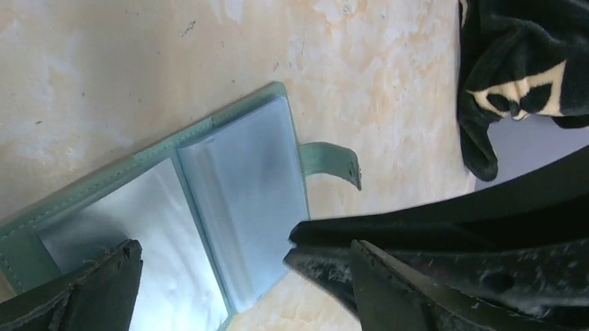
Q: What is the distance between the camera and the small sage-green bifold card holder at (204, 196)? I need it in inches.
A: Approx. 6.9 inches.
Q: What depth would a depth sensor at the camera report for the black blanket at (539, 27)? I need it in inches.
A: Approx. 15.7 inches.
Q: To center the gripper on the black blanket at (539, 27), go left or right?
A: Right.
Q: Camera view: the small sage-green bifold card holder at (204, 196) left or right of the gripper?
A: Left.
